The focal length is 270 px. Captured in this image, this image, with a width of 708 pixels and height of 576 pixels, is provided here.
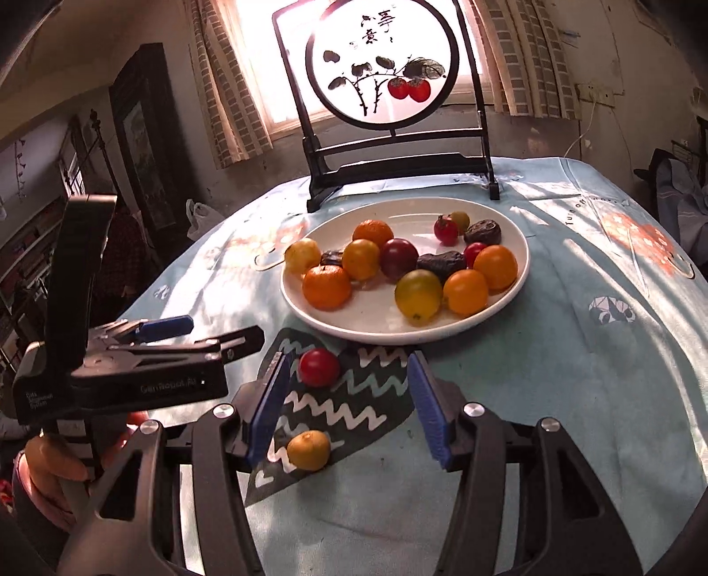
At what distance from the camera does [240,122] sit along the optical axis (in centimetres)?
102.3

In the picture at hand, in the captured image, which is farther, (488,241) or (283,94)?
(283,94)

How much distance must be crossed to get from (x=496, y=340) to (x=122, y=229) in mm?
2058

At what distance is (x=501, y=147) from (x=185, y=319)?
1.15 metres

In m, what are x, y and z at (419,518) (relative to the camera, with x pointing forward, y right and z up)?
(0.107, 0.038, -0.127)

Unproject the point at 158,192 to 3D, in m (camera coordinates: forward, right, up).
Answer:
(1.321, -1.206, 0.608)

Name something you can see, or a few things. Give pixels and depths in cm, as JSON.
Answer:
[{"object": "round painted screen", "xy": [380, 66], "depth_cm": 36.8}, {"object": "white oval plate", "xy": [376, 316], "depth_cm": 23.7}]

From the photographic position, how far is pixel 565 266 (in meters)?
0.21

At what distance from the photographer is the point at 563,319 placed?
177mm

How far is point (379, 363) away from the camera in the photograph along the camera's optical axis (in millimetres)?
202

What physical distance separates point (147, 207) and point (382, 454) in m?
2.04

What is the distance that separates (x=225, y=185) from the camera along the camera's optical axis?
1405 millimetres

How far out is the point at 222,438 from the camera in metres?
0.06

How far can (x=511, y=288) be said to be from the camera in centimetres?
19.7

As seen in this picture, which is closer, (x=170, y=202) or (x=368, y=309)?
(x=368, y=309)

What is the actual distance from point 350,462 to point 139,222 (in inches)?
82.93

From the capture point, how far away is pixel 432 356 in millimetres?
193

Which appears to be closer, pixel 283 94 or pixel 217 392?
pixel 217 392
